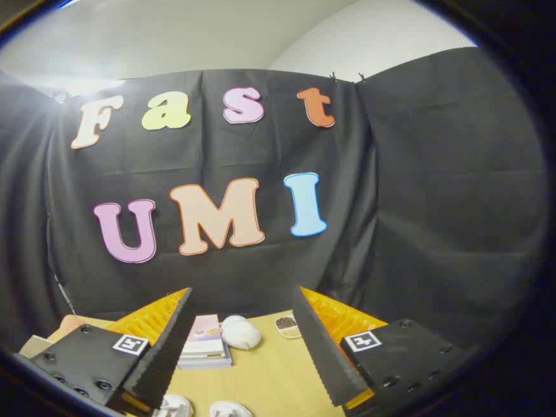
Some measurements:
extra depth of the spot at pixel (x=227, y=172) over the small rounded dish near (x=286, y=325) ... 8.6 in
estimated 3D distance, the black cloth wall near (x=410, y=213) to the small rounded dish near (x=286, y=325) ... 29.0 in
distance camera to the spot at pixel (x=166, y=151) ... 31.3 in
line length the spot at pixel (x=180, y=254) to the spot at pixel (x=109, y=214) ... 15.7 in
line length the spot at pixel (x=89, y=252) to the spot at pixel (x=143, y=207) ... 15.6 in
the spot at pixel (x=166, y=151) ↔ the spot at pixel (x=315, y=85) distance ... 37.2 in
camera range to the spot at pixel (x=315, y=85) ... 40.9 in
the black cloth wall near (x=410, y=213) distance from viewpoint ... 31.9 in
